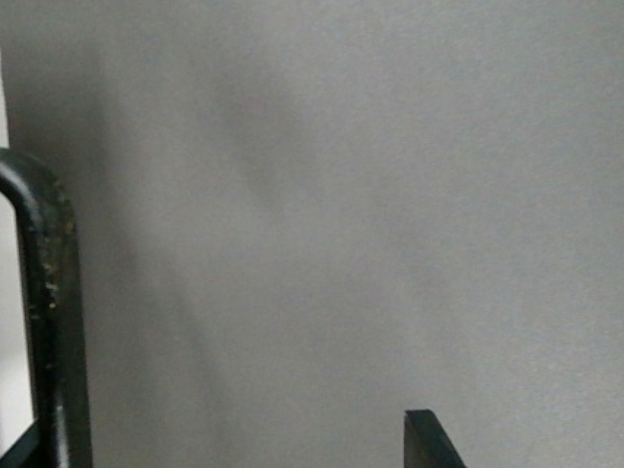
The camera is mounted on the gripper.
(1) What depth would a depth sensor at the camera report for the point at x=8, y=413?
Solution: 15.1 cm.
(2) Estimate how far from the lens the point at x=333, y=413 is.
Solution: 28.6 cm.
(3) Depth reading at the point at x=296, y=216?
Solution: 26.9 cm.
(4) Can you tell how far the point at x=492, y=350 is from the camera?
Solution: 27.4 cm.
